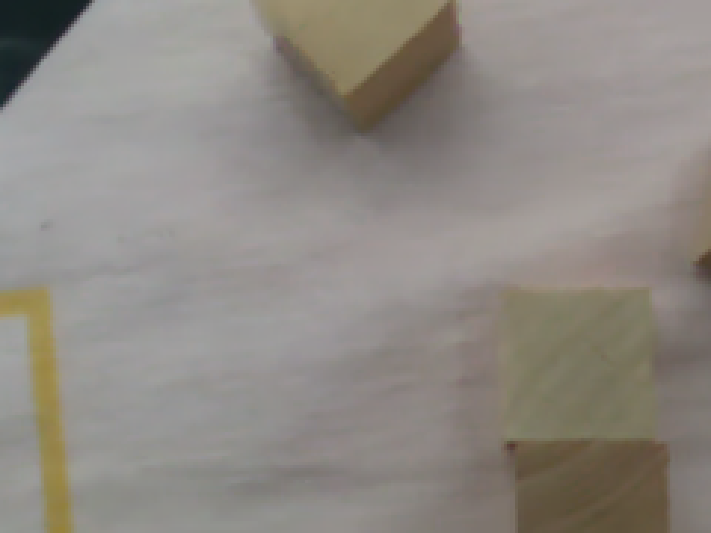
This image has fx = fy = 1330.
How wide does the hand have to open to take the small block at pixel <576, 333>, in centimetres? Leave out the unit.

2.9

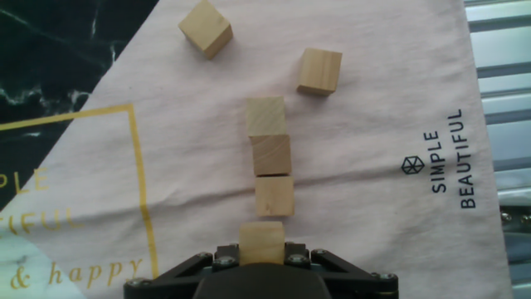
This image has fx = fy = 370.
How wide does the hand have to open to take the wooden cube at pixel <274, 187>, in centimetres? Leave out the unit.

3.0

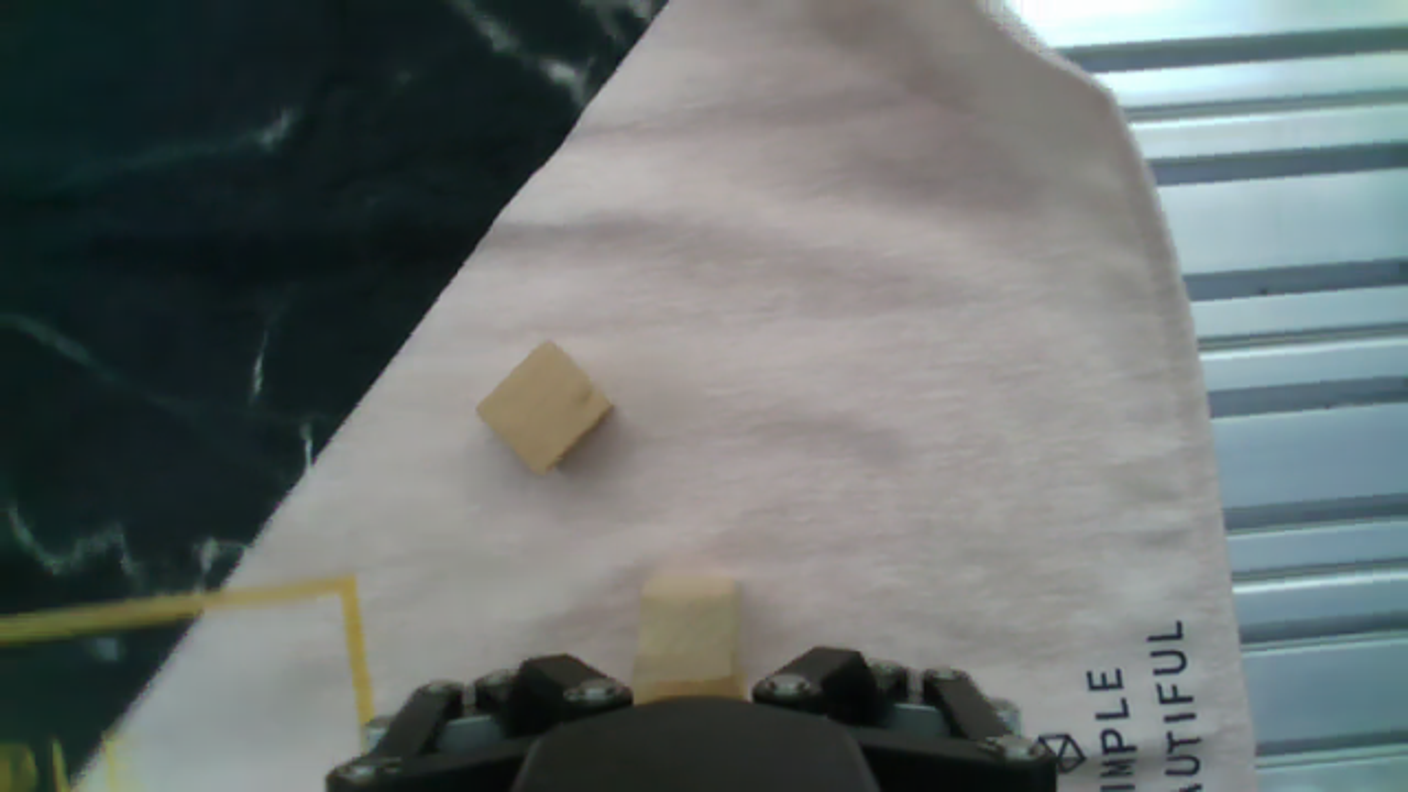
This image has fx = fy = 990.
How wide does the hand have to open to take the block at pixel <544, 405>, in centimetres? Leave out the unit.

3.2

